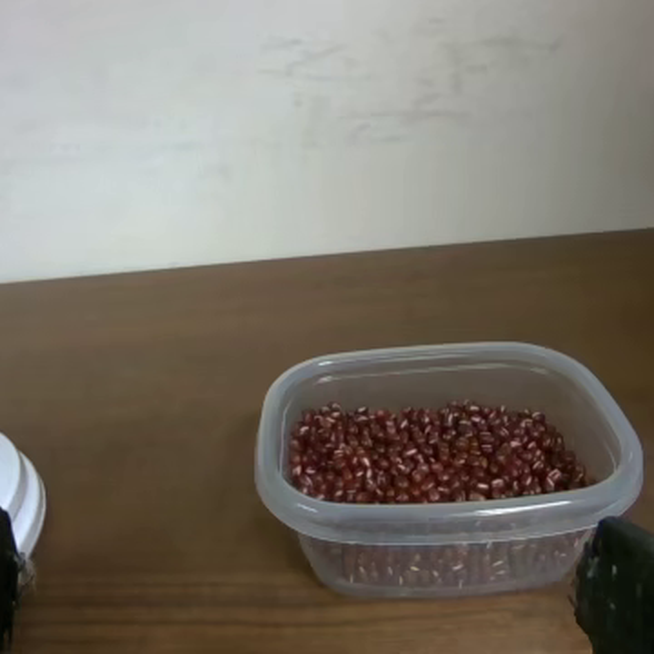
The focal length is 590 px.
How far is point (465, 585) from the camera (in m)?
0.259
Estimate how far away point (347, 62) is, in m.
0.533
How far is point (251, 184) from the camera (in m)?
0.588
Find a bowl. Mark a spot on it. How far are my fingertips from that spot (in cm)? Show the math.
Where the fingertips would meet: at (306, 543), depth ≈ 9.5 cm
Bowl: at (460, 547), depth ≈ 23.6 cm
Forward = object depth − fingertip depth = 23.6 − 9.5 = 14.1 cm
Right of the fingertips ≈ 6.1 cm
Down from the fingertips ≈ 5.4 cm
Straight-line distance = √(forward² + right² + down²) = √(14.1² + 6.1² + 5.4²) = 16.3 cm
